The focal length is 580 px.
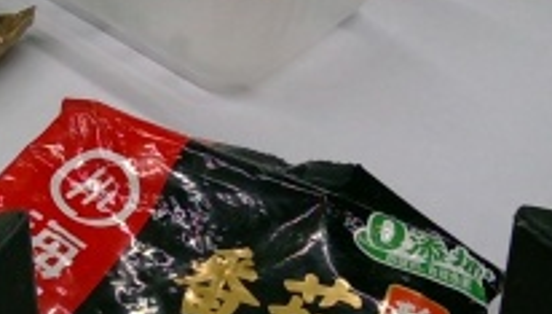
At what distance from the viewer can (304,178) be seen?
0.620 ft

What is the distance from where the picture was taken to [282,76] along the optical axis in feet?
0.911

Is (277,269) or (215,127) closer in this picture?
(277,269)

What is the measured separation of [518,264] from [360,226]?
73 mm

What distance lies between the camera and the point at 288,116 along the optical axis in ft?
0.840

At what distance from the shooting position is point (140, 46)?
10.56 inches

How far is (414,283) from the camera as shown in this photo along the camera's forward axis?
15.5 centimetres

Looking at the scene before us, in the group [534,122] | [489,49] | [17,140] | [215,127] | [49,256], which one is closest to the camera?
[49,256]

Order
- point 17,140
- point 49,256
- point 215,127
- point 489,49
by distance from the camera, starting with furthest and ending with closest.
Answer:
1. point 489,49
2. point 215,127
3. point 17,140
4. point 49,256

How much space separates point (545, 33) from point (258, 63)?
19.4 cm

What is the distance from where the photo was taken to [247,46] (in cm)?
23.9

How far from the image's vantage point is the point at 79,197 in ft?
0.544

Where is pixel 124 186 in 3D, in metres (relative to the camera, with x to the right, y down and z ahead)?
(-0.045, 0.009, 0.171)

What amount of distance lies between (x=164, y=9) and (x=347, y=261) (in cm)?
13.8

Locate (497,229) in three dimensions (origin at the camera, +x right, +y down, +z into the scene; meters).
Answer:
(0.083, 0.028, 0.228)

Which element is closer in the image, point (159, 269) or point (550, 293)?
point (550, 293)

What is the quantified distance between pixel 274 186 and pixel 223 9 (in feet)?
0.275

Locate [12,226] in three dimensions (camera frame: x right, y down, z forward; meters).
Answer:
(-0.039, 0.010, 0.083)

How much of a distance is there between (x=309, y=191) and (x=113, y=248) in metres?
0.059

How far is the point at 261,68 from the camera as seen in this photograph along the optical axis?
25.5cm

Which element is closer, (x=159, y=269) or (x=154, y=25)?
(x=159, y=269)

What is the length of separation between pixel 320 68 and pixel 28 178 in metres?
0.162

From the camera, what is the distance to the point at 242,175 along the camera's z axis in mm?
176
